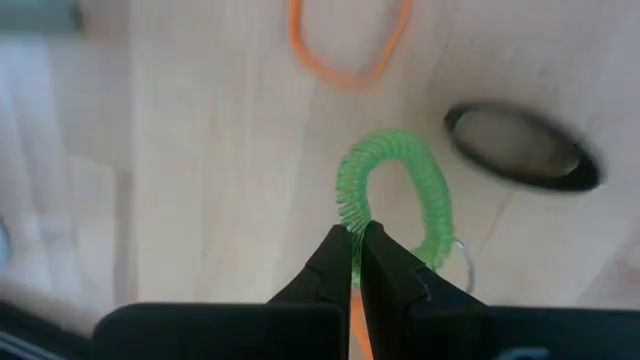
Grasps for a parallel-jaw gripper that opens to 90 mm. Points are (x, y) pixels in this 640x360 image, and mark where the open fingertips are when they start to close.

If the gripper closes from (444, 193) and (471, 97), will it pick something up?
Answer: No

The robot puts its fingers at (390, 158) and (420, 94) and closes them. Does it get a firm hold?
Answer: No

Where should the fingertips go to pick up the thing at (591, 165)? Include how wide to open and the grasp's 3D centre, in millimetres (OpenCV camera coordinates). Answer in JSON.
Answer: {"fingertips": [[496, 201], [526, 141]], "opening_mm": 27, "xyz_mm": [76, -4, 130]}

